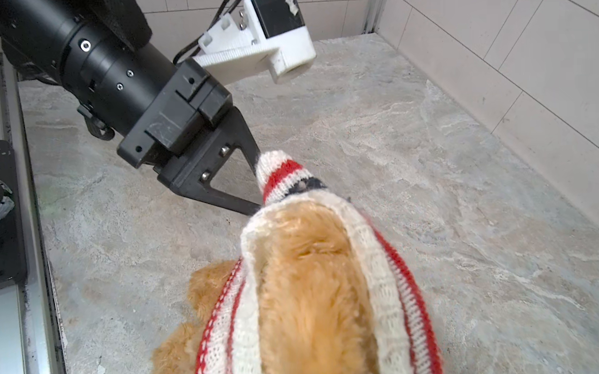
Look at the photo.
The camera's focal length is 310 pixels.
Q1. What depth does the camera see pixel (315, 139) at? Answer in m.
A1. approx. 0.510 metres

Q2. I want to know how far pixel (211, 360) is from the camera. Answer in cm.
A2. approx. 9.7 centimetres

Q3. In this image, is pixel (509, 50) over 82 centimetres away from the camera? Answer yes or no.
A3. no

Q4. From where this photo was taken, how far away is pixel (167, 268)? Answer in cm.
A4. approx. 33.8 centimetres

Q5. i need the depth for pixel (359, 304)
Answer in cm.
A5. approx. 9.6 centimetres

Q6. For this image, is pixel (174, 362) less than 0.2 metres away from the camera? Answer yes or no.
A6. no

